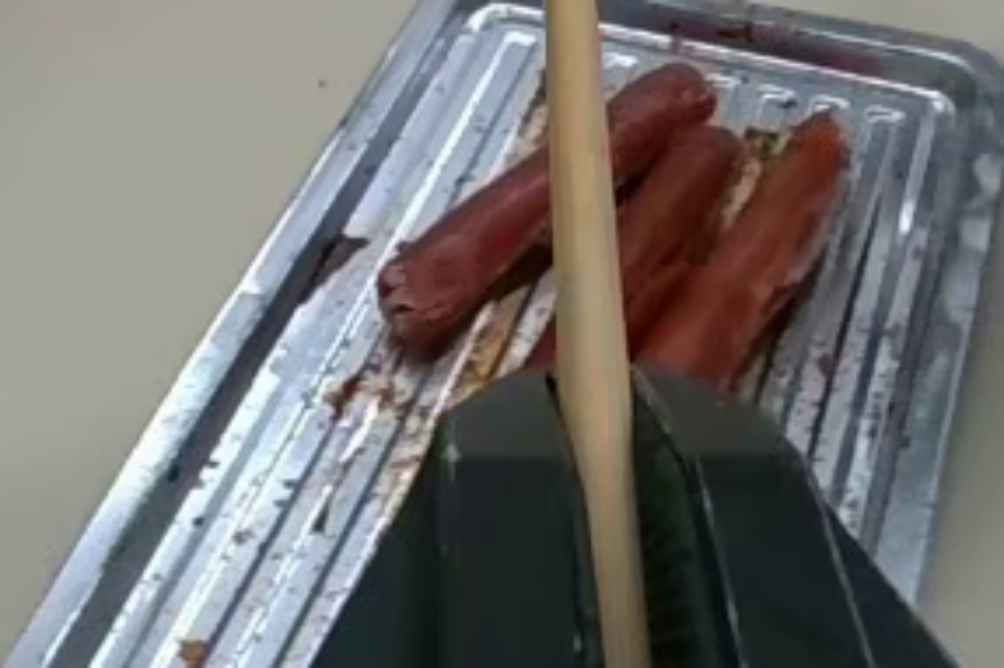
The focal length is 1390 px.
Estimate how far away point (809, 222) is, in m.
0.269
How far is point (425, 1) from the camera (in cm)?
33.4
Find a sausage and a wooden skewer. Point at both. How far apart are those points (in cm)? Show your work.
Sausage: pixel (764, 253), depth ≈ 26.2 cm
Wooden skewer: pixel (585, 267), depth ≈ 9.6 cm
Gap across the image ≈ 4.7 cm
Depth gap = 26.2 − 9.6 = 16.6 cm
Distance = √(gap across the image² + depth gap²) = √(4.7² + 16.6²) = 17.3 cm
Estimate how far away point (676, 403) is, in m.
0.085
